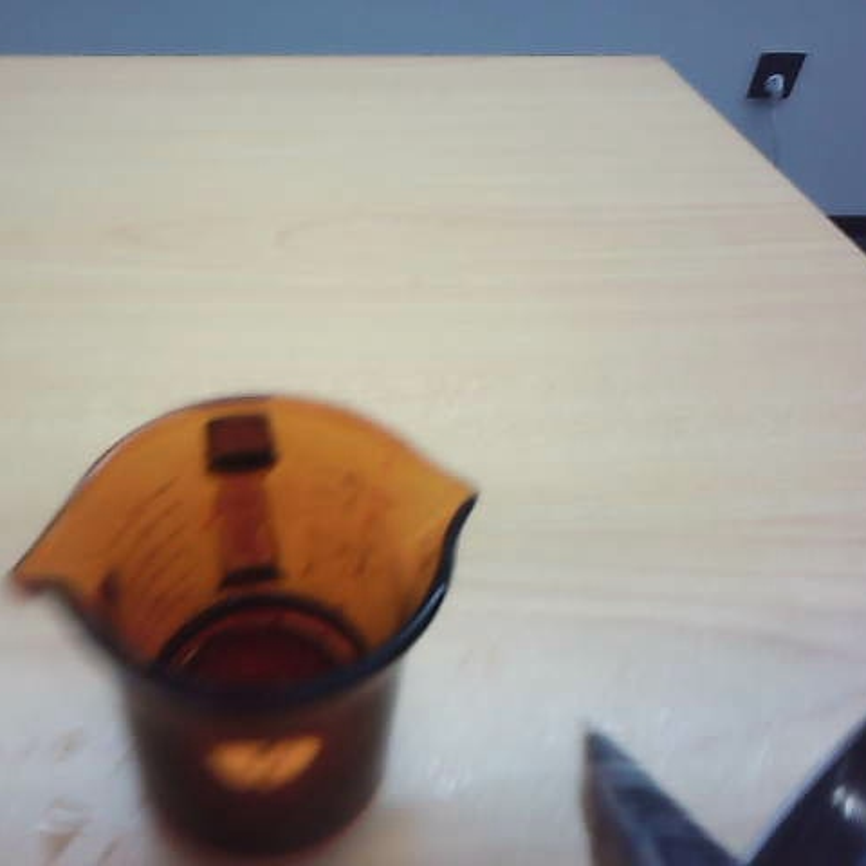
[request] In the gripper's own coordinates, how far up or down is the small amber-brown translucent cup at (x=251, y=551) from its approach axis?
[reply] down 0.9 in
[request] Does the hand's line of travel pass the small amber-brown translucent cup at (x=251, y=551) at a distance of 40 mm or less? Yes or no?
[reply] yes
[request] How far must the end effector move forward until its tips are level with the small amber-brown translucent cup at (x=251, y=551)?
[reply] 2.5 in
